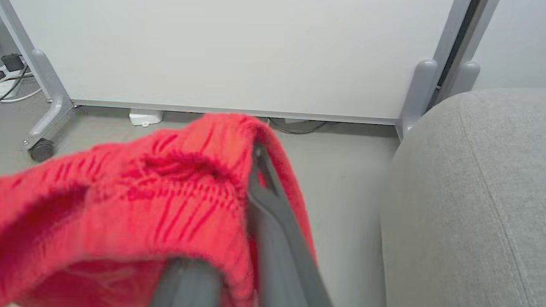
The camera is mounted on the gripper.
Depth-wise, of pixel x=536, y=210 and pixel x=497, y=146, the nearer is pixel x=536, y=210.
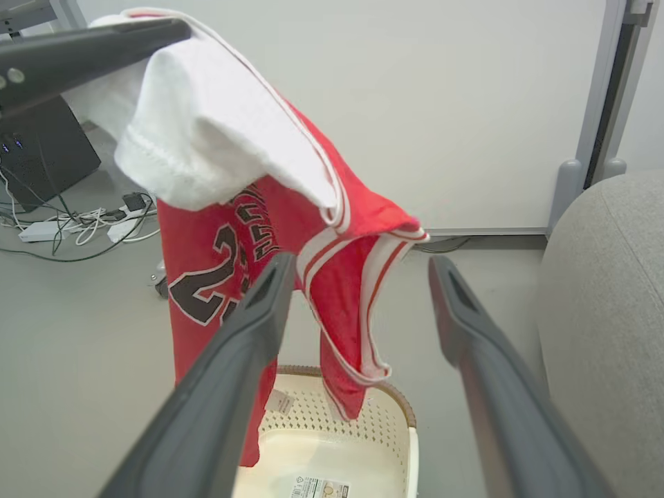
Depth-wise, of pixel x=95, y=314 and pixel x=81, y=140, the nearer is pixel x=95, y=314.
